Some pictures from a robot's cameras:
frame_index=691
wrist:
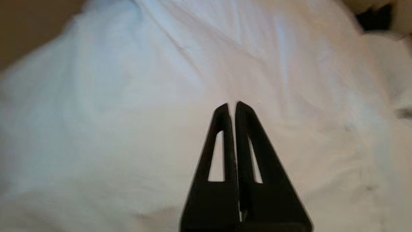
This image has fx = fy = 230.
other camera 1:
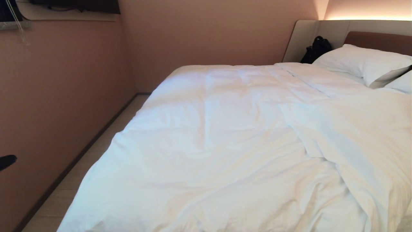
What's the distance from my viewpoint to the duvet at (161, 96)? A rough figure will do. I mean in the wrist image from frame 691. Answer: 0.37 m.
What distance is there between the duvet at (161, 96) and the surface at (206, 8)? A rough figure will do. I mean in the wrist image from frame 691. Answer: 0.29 m.
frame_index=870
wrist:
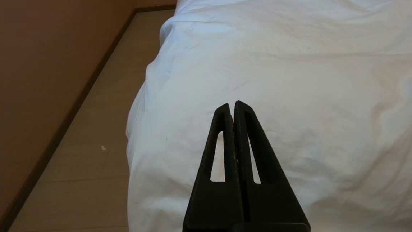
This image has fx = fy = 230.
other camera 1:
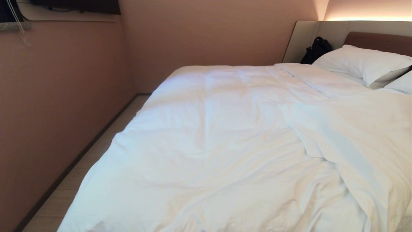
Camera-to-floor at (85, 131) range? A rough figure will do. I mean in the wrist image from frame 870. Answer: 1.18 m.
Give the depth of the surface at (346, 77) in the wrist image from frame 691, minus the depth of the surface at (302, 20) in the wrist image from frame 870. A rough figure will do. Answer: 0.67 m.
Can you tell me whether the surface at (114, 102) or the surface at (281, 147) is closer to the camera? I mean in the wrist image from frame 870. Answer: The surface at (281, 147).
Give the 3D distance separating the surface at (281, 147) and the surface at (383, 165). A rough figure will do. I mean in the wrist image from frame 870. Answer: 0.11 m.
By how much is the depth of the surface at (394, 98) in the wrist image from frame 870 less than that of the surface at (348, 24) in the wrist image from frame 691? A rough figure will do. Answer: 1.40 m.
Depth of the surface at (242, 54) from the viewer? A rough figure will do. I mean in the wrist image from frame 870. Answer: 0.38 m.
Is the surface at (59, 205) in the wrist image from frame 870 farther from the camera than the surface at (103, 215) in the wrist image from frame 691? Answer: Yes.
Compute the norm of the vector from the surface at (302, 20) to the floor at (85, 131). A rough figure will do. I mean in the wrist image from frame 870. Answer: 1.10 m.
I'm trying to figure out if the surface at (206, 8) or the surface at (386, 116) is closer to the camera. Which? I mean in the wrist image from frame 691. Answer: The surface at (206, 8).
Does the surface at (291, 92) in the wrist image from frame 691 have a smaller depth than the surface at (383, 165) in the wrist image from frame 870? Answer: No.
